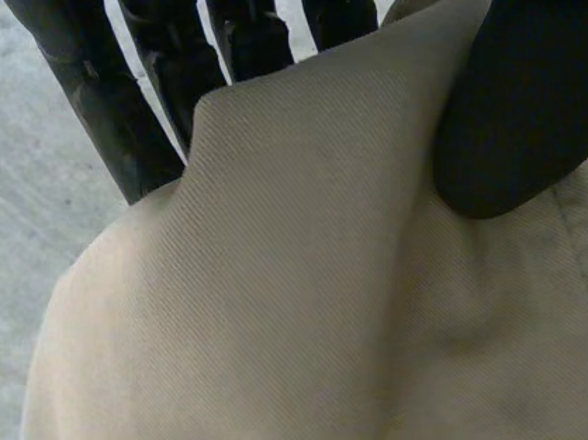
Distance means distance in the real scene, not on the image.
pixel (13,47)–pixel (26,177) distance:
4.9 inches.
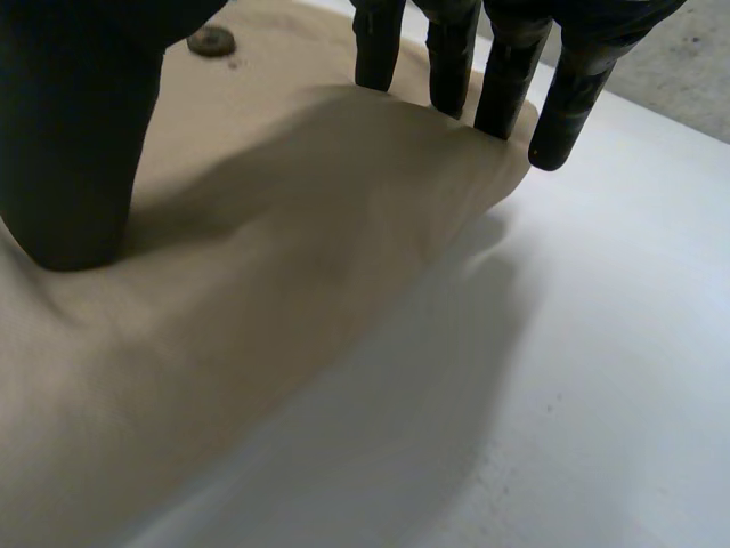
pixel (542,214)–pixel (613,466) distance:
7.4 inches.
